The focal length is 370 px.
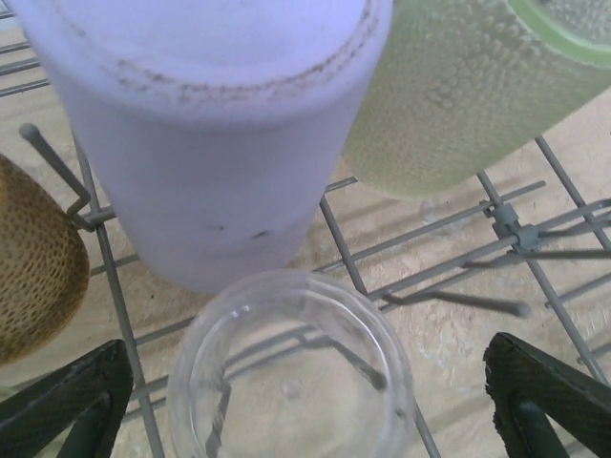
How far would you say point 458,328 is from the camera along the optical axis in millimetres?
213

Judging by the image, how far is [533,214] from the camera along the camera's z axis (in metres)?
0.239

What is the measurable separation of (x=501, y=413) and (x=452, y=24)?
99 mm

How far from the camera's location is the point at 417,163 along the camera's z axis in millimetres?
149

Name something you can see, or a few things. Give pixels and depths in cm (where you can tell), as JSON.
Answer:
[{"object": "clear cup", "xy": [291, 366]}, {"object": "lavender cup", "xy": [221, 143], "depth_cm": 5.7}, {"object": "amber cup", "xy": [33, 259], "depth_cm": 11.6}, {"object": "dish rack", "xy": [341, 238], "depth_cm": 18.9}, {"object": "yellow-green cup", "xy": [468, 95], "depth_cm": 10.8}]

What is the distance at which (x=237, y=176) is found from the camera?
0.222 ft

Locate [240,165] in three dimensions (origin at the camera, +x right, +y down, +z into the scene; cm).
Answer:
(-1.1, -1.1, 6.4)

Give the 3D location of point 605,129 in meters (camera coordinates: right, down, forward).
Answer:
(0.219, -0.070, 0.265)

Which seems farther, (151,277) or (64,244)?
(151,277)

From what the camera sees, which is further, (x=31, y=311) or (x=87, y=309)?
(x=87, y=309)

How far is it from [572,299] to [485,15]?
20.1 centimetres

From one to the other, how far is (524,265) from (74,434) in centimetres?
23.8

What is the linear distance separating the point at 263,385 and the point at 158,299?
0.242 feet

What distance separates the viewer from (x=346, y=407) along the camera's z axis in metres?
0.195

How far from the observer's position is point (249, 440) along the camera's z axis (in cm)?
18.8

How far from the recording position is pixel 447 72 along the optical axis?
0.348 ft

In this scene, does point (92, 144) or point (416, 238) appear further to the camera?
point (416, 238)

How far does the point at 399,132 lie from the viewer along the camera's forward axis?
5.47 inches
